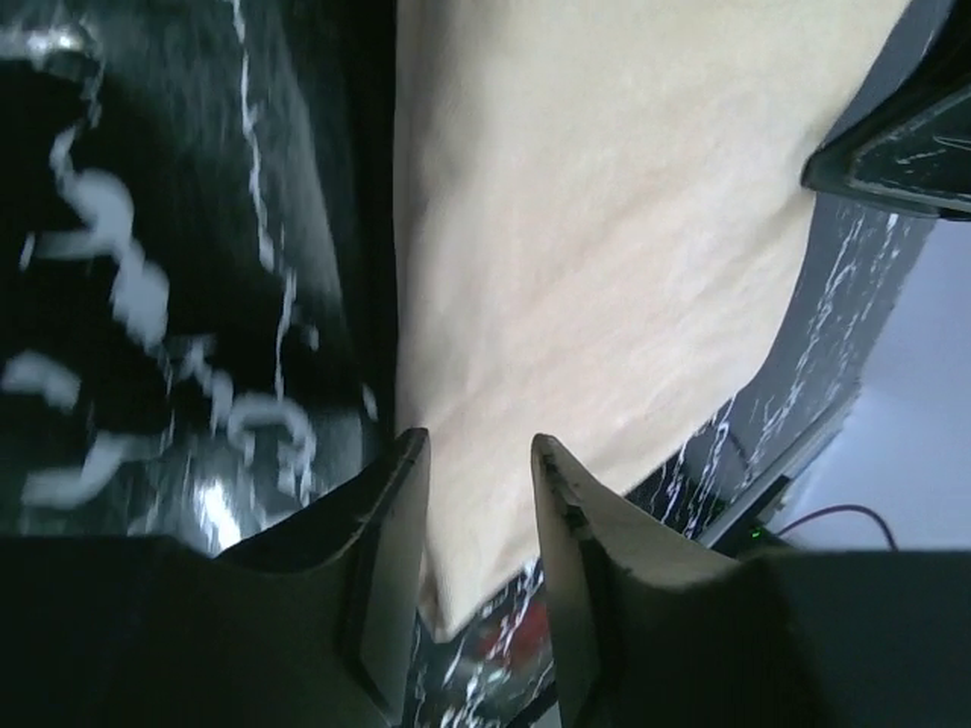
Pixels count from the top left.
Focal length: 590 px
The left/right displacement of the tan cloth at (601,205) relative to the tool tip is 3.4 centimeters right.
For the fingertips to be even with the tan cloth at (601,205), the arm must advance 6.5 centimeters.
